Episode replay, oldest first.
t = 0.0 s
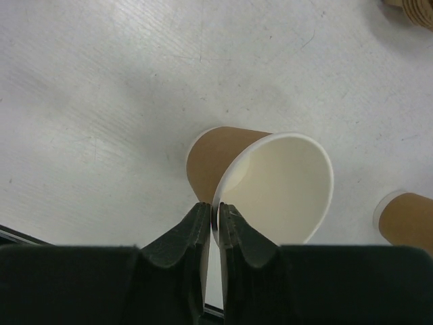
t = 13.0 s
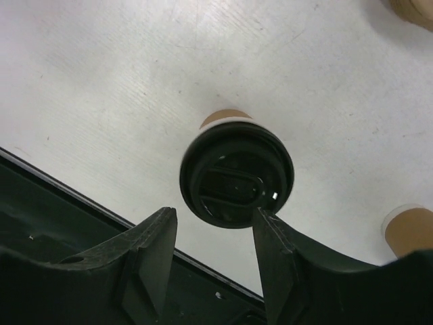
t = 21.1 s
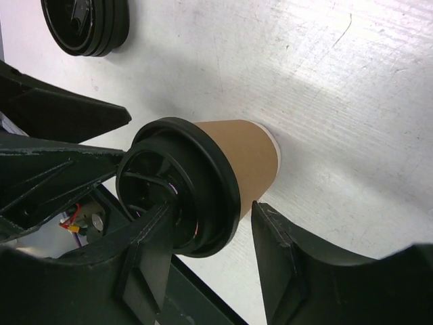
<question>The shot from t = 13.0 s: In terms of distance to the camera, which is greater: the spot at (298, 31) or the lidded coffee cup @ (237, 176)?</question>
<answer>The spot at (298, 31)</answer>
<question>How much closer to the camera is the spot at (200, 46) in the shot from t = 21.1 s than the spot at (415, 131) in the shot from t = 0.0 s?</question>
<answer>7.1 cm</answer>
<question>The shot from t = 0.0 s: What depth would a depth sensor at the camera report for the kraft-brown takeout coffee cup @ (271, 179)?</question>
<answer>21.8 cm</answer>
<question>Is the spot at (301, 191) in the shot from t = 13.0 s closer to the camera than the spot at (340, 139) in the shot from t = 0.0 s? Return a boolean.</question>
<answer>False</answer>
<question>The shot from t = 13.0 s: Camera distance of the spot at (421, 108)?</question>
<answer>28.6 cm</answer>
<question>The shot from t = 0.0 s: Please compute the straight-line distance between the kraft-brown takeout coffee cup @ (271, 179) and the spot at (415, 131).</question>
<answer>21.0 cm</answer>
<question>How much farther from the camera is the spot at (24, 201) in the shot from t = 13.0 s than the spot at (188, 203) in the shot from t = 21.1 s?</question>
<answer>19.1 cm</answer>
